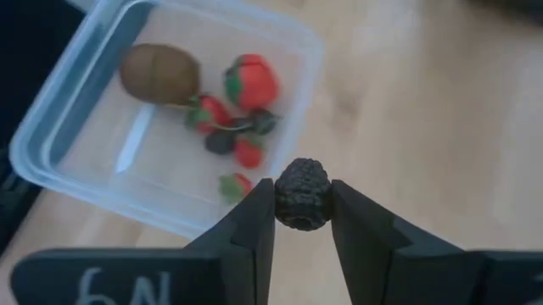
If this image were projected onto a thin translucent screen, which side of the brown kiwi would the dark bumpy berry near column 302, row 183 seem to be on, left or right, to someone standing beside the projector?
Right.

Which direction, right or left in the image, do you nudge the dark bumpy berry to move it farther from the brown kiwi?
Right.

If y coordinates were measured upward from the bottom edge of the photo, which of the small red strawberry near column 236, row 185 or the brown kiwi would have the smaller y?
The small red strawberry.

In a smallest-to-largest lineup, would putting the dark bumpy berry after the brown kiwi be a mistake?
Yes.

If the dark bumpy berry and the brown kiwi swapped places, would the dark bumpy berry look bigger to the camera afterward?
No.

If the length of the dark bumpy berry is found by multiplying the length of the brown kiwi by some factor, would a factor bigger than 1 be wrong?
Yes.

